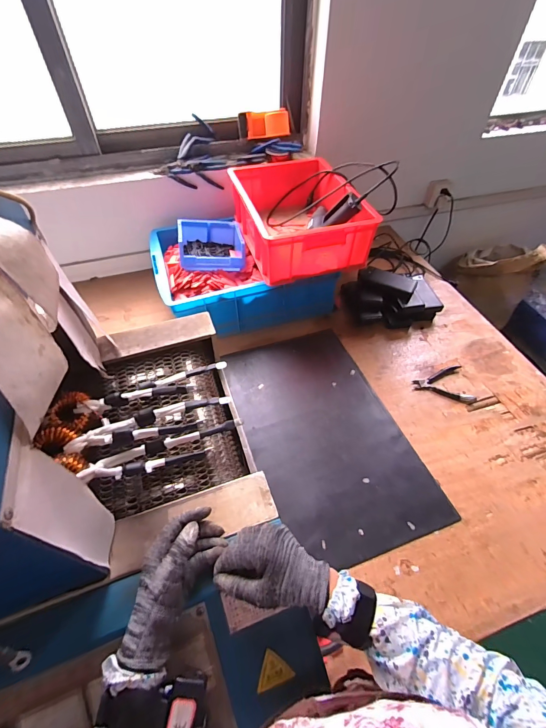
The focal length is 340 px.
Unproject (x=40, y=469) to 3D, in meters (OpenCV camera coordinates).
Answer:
(-0.217, 0.098, 0.315)

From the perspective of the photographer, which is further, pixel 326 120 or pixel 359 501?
pixel 326 120

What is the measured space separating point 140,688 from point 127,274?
1.117 m

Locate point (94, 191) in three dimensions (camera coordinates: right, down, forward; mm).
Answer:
(-509, -493, 964)

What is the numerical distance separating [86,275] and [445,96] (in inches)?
59.04

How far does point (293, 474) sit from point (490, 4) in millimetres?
1554

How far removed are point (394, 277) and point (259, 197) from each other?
1.568 ft

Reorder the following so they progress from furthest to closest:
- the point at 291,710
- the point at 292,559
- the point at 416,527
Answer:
the point at 416,527 > the point at 292,559 > the point at 291,710

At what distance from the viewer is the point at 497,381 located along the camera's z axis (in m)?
0.869

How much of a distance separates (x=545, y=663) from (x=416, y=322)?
111.5 cm

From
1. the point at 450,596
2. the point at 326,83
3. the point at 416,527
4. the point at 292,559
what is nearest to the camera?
the point at 292,559

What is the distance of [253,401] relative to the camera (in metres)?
0.840

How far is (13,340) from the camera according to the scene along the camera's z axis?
0.306 meters

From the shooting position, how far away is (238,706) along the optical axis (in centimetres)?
39.2

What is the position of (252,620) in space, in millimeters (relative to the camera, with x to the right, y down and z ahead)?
(-25, 310, 407)

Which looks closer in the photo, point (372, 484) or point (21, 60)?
point (372, 484)

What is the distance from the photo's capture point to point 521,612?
0.565 m

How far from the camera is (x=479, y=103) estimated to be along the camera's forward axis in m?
1.185

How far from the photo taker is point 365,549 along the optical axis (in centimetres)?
63.2

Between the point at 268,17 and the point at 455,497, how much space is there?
1279 millimetres

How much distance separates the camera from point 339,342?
971 mm

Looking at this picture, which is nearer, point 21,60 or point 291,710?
point 291,710

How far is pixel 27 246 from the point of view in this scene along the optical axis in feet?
1.214
